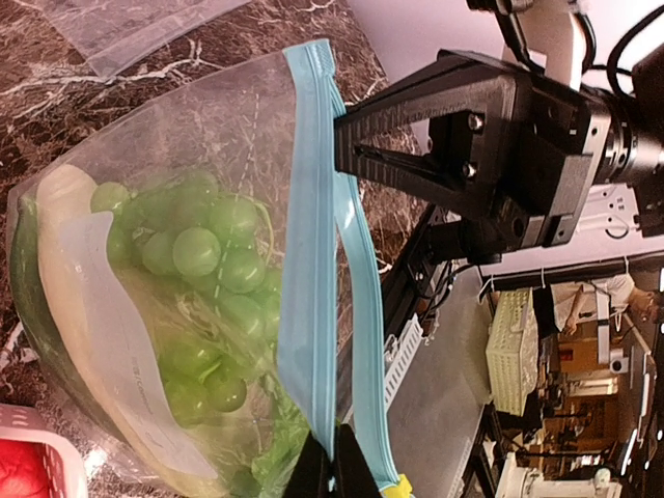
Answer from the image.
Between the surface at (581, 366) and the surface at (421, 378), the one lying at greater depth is the surface at (581, 366).
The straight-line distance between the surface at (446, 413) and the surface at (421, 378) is 0.13 meters.
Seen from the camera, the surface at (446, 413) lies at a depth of 0.57 meters.
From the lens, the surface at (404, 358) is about 0.47 meters away.
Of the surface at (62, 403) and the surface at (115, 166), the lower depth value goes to the surface at (62, 403).
